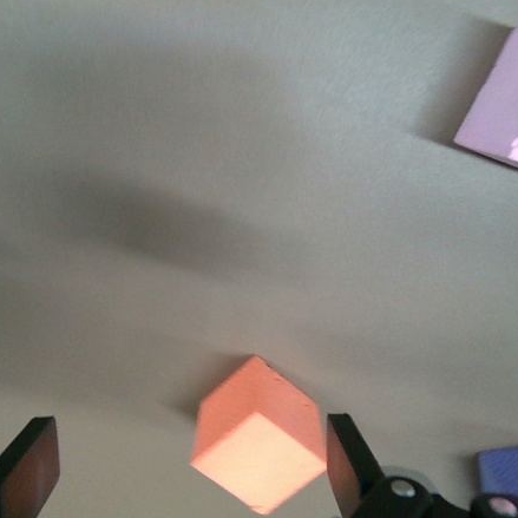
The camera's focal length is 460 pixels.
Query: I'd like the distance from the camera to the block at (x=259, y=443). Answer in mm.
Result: Approx. 269 mm
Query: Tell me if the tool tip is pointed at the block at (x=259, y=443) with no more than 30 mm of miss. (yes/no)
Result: No
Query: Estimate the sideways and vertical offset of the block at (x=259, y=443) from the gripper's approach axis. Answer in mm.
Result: 33 mm to the right; 63 mm down
